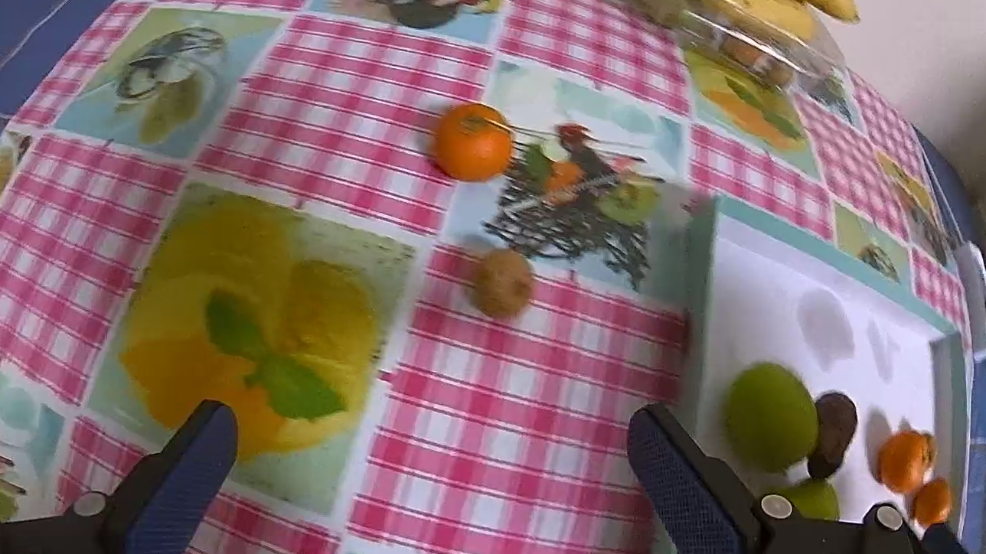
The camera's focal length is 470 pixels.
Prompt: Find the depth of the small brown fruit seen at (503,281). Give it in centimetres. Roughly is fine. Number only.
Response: 17

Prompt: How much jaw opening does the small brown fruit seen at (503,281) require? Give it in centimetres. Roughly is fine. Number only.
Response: 2

